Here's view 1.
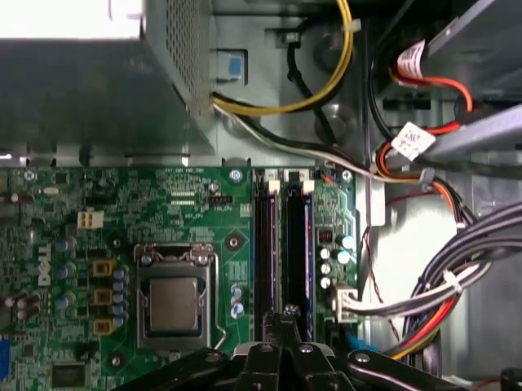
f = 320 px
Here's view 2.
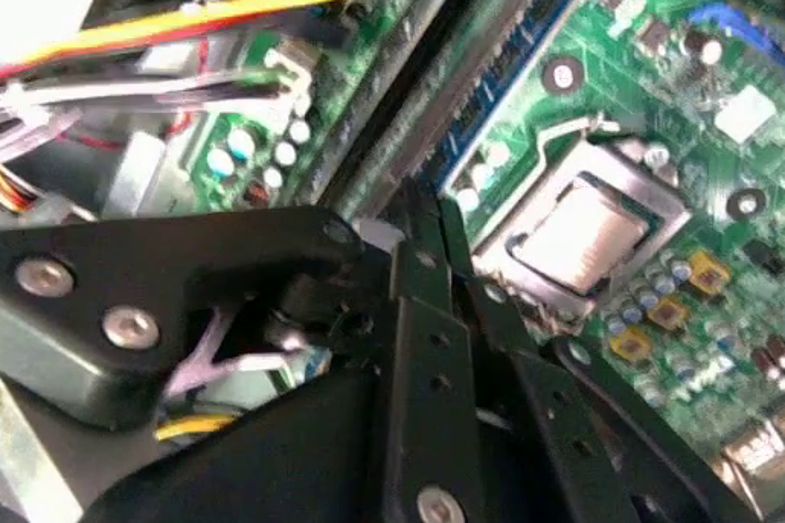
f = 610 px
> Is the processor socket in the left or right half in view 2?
right
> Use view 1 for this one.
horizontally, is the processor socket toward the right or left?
left
